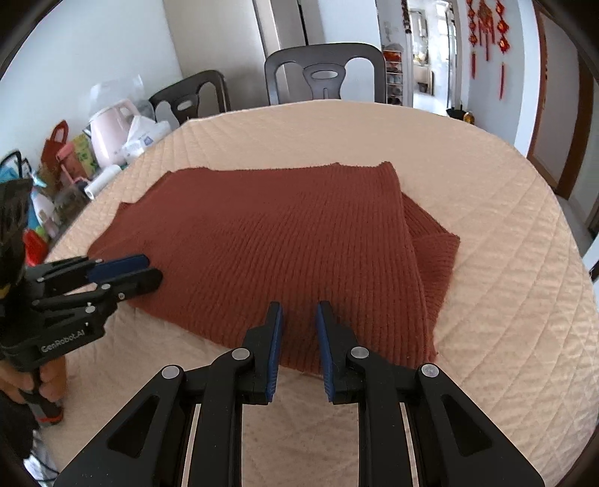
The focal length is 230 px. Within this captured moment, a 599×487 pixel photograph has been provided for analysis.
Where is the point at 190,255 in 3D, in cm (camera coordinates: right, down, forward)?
(-8.2, 0.2, 16.6)

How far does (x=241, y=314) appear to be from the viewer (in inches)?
5.15

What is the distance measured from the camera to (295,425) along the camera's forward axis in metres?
0.10

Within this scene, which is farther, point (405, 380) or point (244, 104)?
point (244, 104)

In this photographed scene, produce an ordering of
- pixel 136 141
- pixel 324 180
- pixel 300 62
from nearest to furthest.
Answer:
pixel 324 180
pixel 136 141
pixel 300 62

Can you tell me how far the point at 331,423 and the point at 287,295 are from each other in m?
0.08

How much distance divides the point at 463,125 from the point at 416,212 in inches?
14.22

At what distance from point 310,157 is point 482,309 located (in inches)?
9.82

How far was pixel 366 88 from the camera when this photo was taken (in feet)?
2.00

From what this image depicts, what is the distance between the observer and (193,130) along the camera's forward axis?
512 mm

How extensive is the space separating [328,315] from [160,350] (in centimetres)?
12.5

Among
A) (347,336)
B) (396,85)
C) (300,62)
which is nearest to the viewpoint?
(347,336)

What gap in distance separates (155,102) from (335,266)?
1.02 meters

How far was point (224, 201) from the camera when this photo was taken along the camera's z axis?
21.3 centimetres

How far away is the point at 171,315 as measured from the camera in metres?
0.14

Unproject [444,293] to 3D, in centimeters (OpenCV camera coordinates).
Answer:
(9.2, 2.5, 12.1)

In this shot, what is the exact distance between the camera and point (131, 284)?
0.13 meters

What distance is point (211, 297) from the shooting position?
141 mm

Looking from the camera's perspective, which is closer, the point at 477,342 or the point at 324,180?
the point at 477,342

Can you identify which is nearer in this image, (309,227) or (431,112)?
(309,227)

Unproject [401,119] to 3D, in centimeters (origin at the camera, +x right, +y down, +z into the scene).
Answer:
(19.4, -24.9, 34.5)

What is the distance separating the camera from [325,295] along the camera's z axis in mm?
126

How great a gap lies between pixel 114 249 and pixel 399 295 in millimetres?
265
